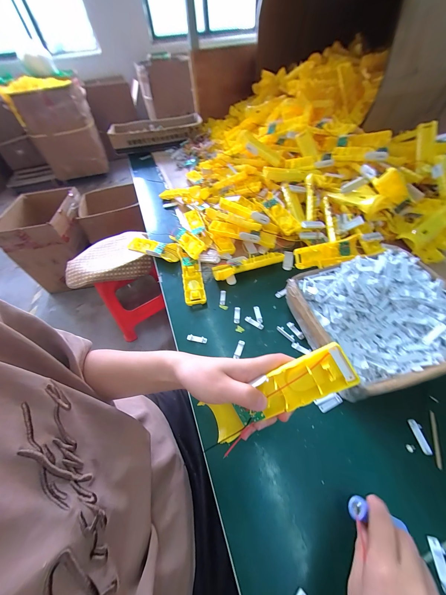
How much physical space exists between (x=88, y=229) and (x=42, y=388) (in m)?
1.437

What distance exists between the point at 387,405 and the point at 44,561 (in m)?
0.401

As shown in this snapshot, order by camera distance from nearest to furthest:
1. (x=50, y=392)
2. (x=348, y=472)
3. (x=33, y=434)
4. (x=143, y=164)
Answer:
(x=33, y=434) < (x=50, y=392) < (x=348, y=472) < (x=143, y=164)

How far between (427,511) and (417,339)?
20.8 cm

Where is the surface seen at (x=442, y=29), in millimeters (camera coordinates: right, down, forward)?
(689, -839, 682)

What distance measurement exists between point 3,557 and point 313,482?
29.6 cm

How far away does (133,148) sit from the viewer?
3.372 feet

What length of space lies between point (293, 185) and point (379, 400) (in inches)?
21.21

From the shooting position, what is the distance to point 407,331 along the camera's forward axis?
1.123 ft

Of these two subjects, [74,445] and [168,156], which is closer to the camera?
[74,445]

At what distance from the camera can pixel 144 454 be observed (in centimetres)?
29.6

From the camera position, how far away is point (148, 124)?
44.37 inches

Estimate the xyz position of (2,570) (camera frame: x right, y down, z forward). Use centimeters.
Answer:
(-13.4, 16.6, 13.2)

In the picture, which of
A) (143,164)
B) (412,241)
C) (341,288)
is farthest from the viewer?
(143,164)

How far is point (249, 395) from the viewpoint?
0.679 ft

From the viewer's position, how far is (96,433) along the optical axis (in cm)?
25.6

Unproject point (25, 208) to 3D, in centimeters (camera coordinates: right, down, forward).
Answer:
(-135.0, -60.7, 148.5)

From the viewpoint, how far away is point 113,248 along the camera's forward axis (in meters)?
1.123

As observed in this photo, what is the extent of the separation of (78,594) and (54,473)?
0.084 m

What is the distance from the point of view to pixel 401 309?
350mm

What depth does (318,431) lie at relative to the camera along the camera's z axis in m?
0.307

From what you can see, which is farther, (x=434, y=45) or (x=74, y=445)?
(x=434, y=45)

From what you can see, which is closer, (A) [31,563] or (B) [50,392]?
(A) [31,563]
